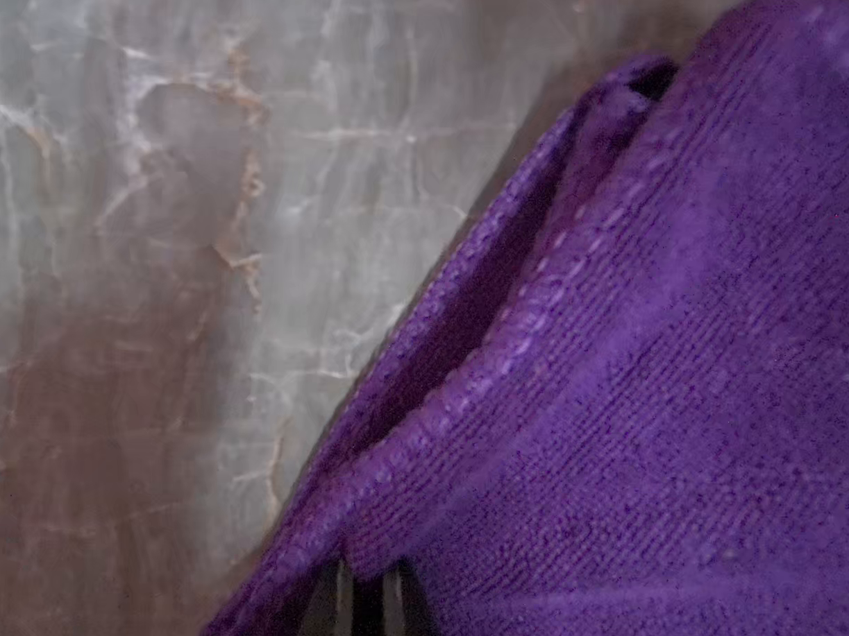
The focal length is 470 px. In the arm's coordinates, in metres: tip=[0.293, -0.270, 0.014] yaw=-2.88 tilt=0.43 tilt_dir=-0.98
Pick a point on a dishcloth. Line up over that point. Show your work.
Dishcloth: pixel (716, 408)
Going straight down, the gripper lands at: (369, 581)
Offset right in the image ≈ 0.062 m
Offset up in the image ≈ 0.036 m
Image right, in the arm's axes = (cos(yaw), sin(yaw)) = (cos(-2.88), sin(-2.88)) = (-0.966, -0.259)
Image up, in the arm's axes = (-sin(yaw), cos(yaw)) = (0.259, -0.966)
Move = offset right × image right + offset up × image up = 0.062 × (-0.966, -0.259) + 0.036 × (0.259, -0.966) = (-0.051, -0.051) m
Target = tip + move = (0.293, -0.270) + (-0.051, -0.051) = (0.242, -0.321) m
Length of the move = √((-0.051)² + (-0.051)²) = 0.072 m
Already lined up (within 0.02 m)? 0.072 ≥ 0.02, so no
